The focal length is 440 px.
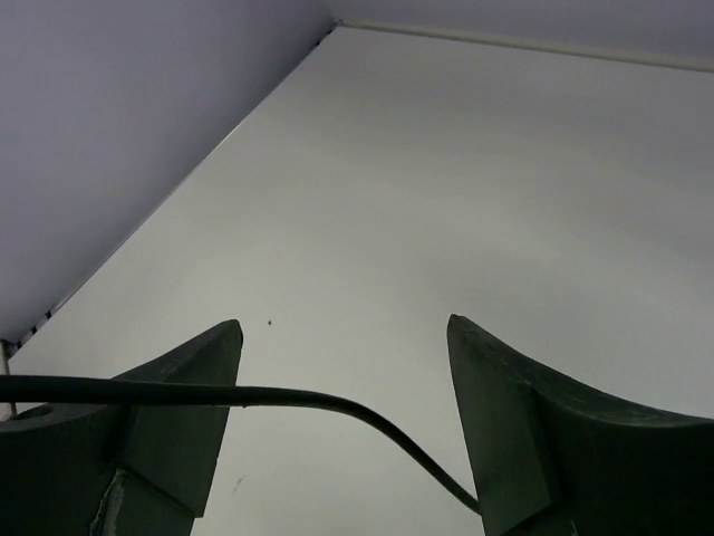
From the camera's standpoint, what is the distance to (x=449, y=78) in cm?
50.4

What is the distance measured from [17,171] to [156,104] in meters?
0.205

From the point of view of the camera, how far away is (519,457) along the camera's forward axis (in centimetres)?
8.6

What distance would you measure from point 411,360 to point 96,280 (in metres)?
0.500

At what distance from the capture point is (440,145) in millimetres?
452

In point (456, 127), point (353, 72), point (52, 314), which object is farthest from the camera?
point (52, 314)

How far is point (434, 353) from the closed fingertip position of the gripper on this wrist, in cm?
20.2

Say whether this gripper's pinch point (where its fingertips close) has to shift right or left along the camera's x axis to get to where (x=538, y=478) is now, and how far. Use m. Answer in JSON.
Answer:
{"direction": "right", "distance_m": 0.037}

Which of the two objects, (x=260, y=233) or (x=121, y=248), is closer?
(x=260, y=233)

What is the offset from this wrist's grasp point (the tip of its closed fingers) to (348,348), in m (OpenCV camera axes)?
(-0.004, 0.046, 0.224)

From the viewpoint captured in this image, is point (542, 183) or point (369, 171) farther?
point (369, 171)

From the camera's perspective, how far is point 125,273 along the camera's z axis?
0.595 meters

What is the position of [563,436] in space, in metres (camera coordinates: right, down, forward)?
(0.031, 0.025, 0.067)

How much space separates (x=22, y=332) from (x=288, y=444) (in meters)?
0.569

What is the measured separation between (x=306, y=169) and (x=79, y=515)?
0.494 meters

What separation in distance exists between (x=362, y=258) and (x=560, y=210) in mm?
176

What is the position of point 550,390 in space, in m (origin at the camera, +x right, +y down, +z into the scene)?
(0.037, 0.023, 0.084)

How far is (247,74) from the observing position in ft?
2.310

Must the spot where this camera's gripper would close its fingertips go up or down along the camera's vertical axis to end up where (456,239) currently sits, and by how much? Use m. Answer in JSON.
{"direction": "up", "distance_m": 0.047}

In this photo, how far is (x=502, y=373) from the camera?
0.314 ft

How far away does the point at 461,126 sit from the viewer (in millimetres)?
453

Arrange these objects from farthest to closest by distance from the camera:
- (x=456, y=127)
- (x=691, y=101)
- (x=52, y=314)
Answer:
(x=52, y=314) > (x=456, y=127) > (x=691, y=101)

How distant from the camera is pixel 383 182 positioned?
461 millimetres

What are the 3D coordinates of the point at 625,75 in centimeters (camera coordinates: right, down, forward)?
(24.0, -17.7, 39.3)

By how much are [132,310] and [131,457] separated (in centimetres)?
52.2

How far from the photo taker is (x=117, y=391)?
77 mm

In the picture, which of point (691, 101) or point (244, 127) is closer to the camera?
point (691, 101)
